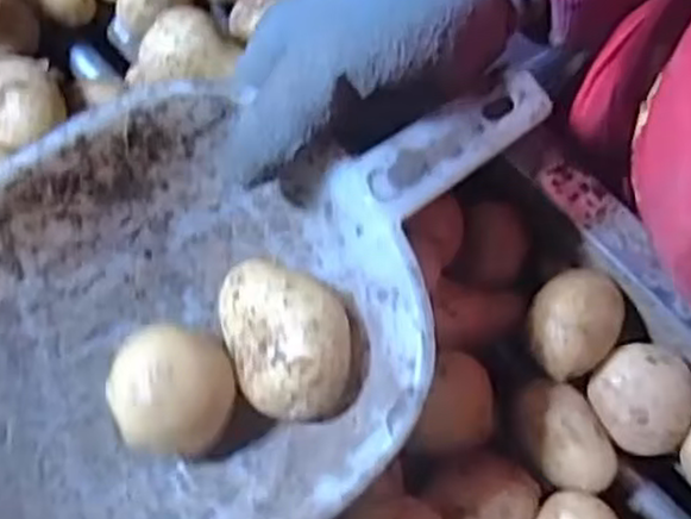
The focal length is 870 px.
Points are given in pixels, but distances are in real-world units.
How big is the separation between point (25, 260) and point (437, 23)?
192mm

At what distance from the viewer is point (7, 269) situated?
0.36 metres

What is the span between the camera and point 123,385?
0.34 metres

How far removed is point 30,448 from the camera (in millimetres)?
360

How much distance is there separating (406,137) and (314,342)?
8.9 cm

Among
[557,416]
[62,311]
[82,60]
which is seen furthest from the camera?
[82,60]

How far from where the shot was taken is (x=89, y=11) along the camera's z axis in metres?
0.50

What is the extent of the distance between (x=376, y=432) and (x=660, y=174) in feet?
0.47

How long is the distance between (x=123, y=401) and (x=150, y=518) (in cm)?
5.5

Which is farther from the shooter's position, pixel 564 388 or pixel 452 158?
pixel 564 388

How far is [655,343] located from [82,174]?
275 mm

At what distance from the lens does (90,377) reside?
37.4 cm

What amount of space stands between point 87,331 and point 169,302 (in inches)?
1.48

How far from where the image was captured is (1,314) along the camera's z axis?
0.36 m

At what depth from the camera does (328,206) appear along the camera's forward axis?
35.9 cm

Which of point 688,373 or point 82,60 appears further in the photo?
point 82,60

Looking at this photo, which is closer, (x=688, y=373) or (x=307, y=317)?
(x=307, y=317)

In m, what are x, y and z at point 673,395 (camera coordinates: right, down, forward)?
(0.152, 0.063, 0.408)

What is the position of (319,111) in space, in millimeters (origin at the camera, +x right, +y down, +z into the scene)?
(-10, -55, 321)

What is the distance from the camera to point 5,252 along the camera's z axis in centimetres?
35.4

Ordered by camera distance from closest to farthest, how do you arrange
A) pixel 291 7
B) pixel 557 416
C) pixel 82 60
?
pixel 291 7
pixel 557 416
pixel 82 60

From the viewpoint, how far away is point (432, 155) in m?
0.34

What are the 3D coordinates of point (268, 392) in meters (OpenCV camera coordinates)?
(-0.031, 0.053, 0.347)
